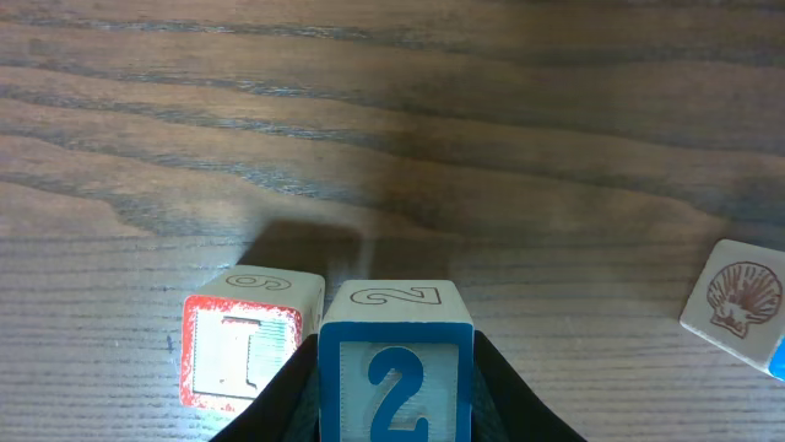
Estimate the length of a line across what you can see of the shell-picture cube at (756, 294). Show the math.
Actual span: about 2.9 cm
Opposite edges: (729, 353), (777, 251)
Span in the image = sqrt((777 - 729)^2 + (353 - 251)^2) = 113 px
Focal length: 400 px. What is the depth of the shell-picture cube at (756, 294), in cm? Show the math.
Distance from the camera = focal length * actual span / span in the image = 400 * 2.9 / 113 = 10.3 cm
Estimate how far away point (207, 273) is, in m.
0.127
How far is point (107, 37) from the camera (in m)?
0.118
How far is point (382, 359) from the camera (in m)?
0.075
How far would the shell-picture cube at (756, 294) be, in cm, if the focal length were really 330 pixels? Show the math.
Distance from the camera = focal length * actual span / span in the image = 330 * 2.9 / 113 = 8.5 cm
